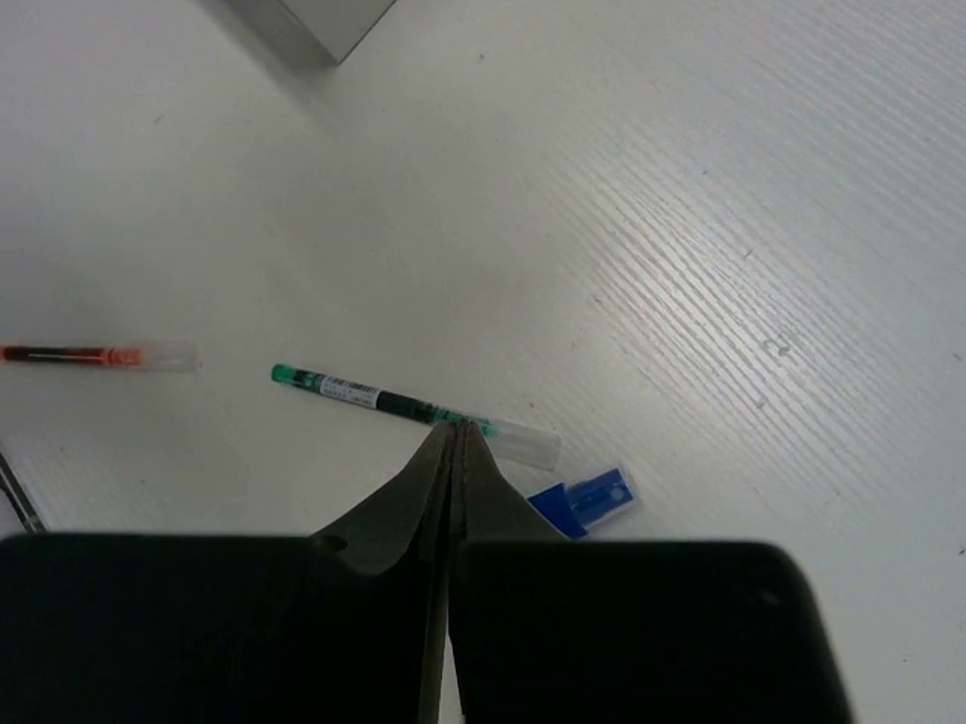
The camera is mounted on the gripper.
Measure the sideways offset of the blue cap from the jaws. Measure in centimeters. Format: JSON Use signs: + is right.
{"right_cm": 4.1}
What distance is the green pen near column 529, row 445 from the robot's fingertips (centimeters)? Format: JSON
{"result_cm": 10.6}
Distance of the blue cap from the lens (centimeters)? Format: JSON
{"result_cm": 22.2}
